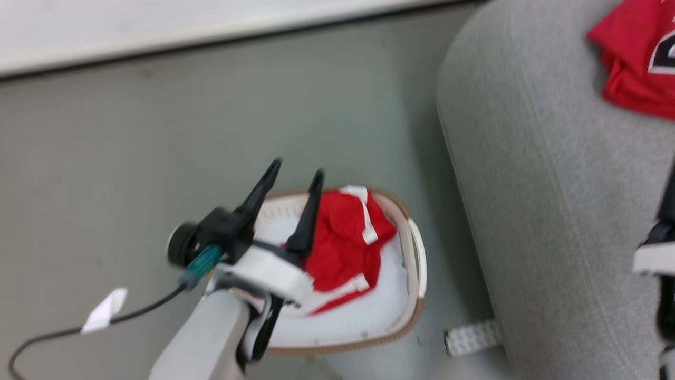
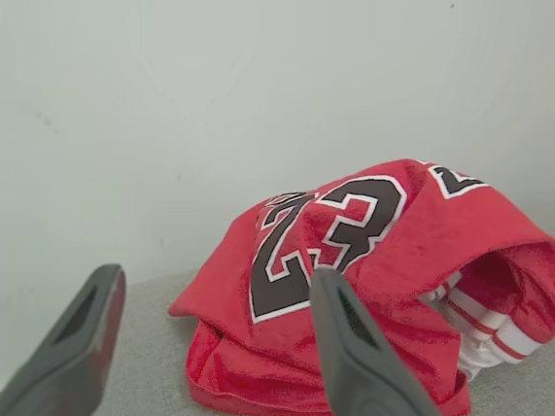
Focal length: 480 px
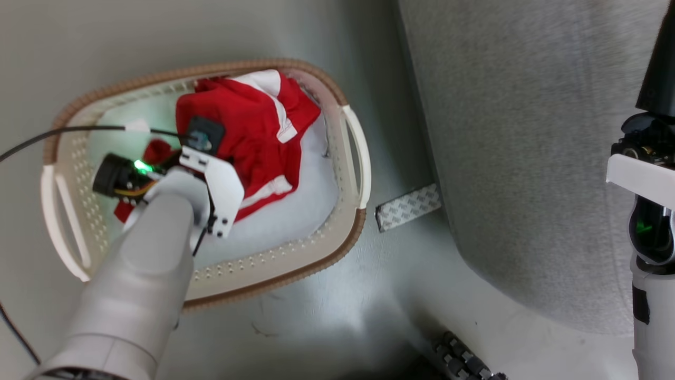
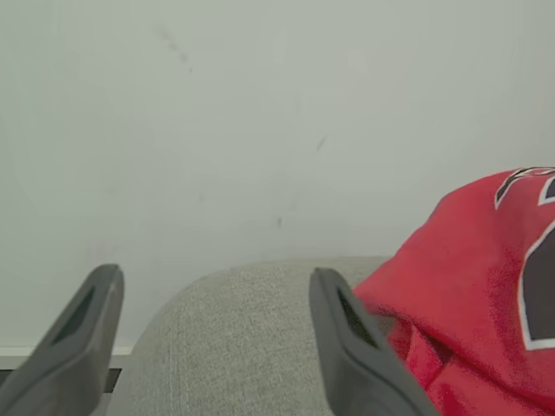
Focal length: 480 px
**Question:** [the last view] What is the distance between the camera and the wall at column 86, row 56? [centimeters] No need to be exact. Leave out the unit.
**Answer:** 43

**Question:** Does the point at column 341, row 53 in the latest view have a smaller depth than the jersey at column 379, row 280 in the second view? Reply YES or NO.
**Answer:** NO

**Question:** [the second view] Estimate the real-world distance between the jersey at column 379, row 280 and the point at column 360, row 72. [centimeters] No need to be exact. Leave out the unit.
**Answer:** 50

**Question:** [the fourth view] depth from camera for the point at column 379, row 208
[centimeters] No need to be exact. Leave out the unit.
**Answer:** 57

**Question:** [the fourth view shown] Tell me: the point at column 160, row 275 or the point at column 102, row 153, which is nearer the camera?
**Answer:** point at column 102, row 153

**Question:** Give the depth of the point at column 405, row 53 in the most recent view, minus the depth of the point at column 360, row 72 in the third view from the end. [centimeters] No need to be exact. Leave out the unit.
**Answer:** -16

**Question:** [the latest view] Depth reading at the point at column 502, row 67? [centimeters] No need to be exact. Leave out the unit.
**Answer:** 53

